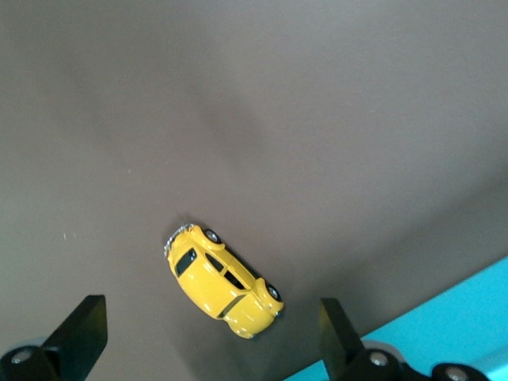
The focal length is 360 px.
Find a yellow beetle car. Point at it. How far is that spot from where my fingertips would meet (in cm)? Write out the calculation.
Where the fingertips would meet: at (216, 305), depth ≈ 16.4 cm
Yellow beetle car: at (224, 279), depth ≈ 28.0 cm
Ahead = object depth - fingertip depth = 28.0 - 16.4 = 11.6 cm
Right of the fingertips ≈ -0.1 cm
Down from the fingertips ≈ 2.2 cm
Distance = √(ahead² + right² + down²) = √(11.6² + (-0.1)² + 2.2²) = 11.8 cm
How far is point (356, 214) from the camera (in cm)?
28.2
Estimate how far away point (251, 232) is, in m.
0.304
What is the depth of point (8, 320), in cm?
37.3
